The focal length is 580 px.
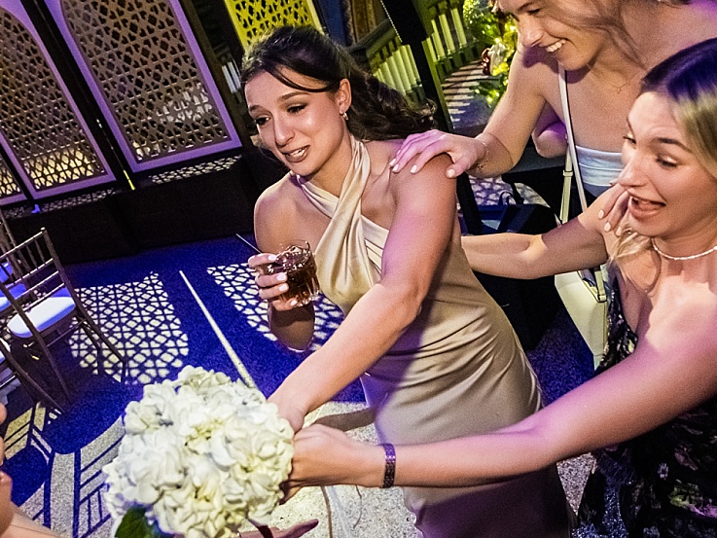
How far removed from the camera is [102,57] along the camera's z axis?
5.79m

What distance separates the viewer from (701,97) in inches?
44.2

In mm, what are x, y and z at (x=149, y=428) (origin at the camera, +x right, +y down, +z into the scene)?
(-337, 257, 907)

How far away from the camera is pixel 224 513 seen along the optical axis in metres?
0.85

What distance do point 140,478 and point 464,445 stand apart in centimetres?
62

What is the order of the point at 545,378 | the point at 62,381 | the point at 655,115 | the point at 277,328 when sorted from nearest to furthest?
the point at 655,115
the point at 277,328
the point at 545,378
the point at 62,381

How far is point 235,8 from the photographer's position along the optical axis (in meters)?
5.48

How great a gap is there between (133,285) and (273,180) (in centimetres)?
189

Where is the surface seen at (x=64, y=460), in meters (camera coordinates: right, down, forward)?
(-1.93, 1.26, 3.65)

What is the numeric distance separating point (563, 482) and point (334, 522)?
3.27ft

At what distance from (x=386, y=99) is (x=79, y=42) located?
17.3 feet

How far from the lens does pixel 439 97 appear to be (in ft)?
8.66

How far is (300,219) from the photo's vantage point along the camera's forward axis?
176cm

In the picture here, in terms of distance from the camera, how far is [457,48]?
905 cm

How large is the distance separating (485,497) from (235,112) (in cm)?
475

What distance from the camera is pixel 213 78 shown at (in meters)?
5.44

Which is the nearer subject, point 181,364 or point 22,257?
point 181,364

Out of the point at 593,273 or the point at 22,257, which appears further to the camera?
the point at 22,257

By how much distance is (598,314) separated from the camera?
198cm

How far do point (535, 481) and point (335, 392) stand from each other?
79 cm

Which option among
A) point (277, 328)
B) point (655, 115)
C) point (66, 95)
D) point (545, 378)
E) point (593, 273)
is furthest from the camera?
point (66, 95)

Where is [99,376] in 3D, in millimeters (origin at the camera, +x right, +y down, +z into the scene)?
(-2078, 866, 4498)

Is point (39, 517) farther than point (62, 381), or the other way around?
point (62, 381)
